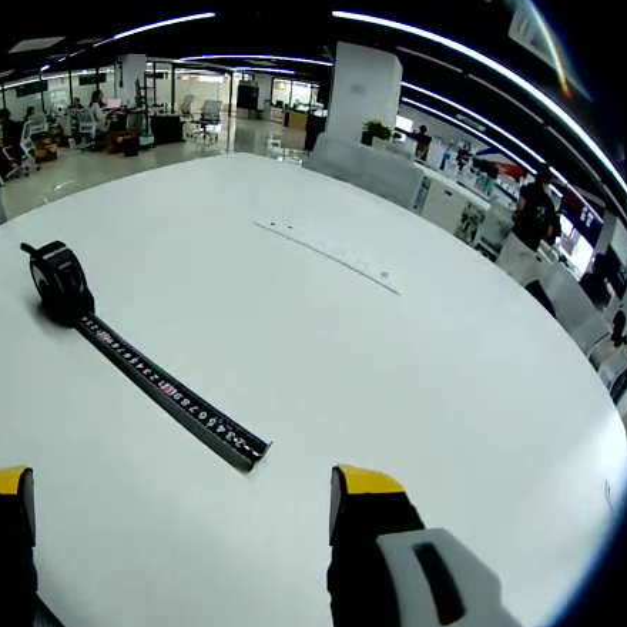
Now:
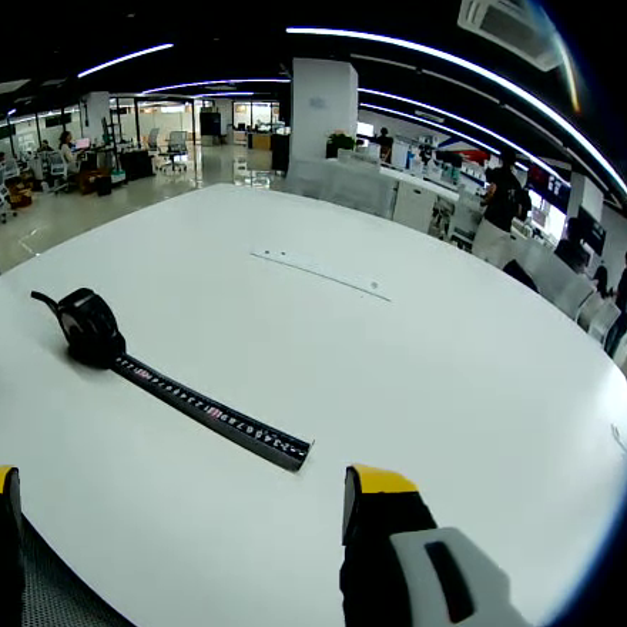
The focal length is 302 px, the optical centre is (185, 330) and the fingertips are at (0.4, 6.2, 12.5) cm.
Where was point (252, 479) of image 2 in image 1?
[195, 472]
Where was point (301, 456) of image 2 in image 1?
[255, 456]
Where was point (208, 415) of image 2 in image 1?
[161, 391]
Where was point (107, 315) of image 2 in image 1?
[74, 270]
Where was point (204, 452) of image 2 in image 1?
[152, 432]
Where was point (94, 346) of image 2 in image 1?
[61, 302]
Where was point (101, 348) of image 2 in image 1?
[68, 305]
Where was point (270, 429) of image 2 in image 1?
[225, 419]
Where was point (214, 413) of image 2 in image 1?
[168, 390]
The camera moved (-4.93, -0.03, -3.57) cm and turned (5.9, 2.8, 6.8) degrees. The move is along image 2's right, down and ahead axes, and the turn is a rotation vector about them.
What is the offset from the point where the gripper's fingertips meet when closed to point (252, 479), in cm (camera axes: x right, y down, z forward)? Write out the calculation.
In image 1: (195, 472)
Lens distortion: too large to triangulate
Depth ~ 24.8 cm
Right of the camera ~ 6.1 cm
Down from the camera ~ 13.7 cm
From the fingertips = (right, down, depth) - fingertips = (6.1, 13.7, 24.8) - (0.4, 6.2, 12.5) = (5.7, 7.5, 12.3) cm
Is that point where the fingertips would close? no
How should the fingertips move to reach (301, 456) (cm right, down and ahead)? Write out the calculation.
In image 1: (255, 456)
Lens distortion: too large to triangulate
Depth ~ 24.7 cm
Right of the camera ~ 10.7 cm
Down from the camera ~ 11.7 cm
From the fingertips = (right, down, depth) - fingertips = (10.7, 11.7, 24.7) - (0.4, 6.2, 12.5) = (10.3, 5.5, 12.2) cm
Is that point where the fingertips would close? no
